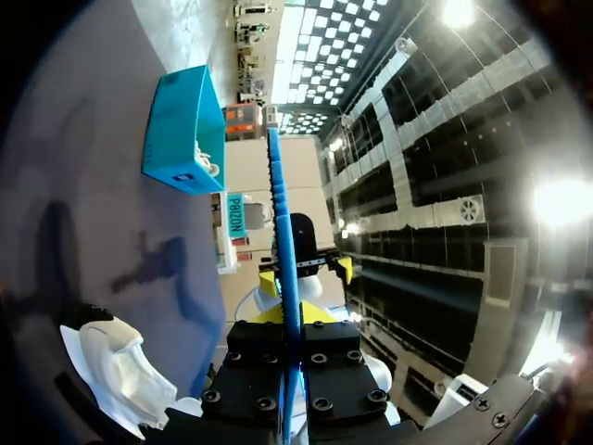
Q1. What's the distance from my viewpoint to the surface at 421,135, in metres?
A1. 4.04 m

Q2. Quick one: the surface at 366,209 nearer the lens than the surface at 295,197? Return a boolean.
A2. false

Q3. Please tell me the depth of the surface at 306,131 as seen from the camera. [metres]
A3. 8.09 m

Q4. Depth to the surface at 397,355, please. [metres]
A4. 4.96 m

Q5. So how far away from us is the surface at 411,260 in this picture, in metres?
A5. 4.90 m

